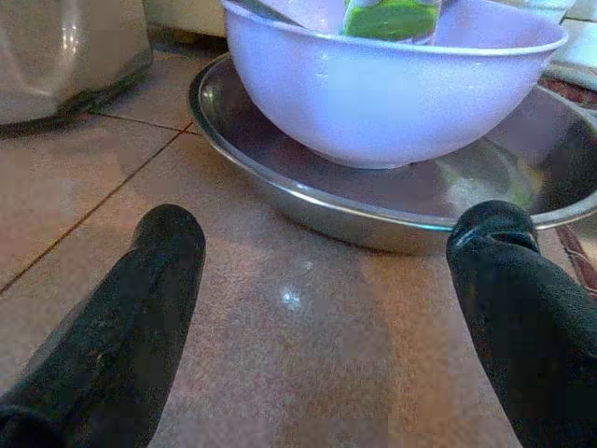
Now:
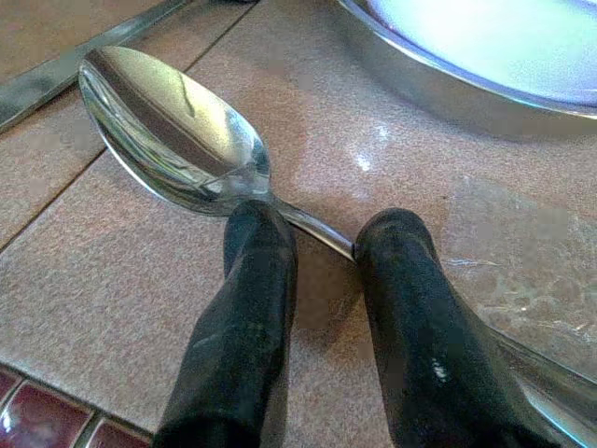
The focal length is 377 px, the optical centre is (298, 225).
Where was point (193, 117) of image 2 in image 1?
out of view
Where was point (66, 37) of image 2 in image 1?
out of view
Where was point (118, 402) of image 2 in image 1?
out of view
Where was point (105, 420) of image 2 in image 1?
out of view
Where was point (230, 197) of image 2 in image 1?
out of view
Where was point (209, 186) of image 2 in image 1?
out of view
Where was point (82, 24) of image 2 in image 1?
out of view
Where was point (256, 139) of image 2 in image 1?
out of view
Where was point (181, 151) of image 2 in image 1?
out of view
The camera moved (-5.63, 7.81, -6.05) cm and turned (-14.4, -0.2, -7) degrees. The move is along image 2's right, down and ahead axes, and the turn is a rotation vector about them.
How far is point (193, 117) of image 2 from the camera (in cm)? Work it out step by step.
Same point in image 1: out of view, so can't triangulate
Estimated depth ≈ 12.8 cm
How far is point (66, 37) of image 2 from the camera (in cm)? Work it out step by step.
Same point in image 1: out of view, so can't triangulate
Estimated depth ≈ 15.1 cm
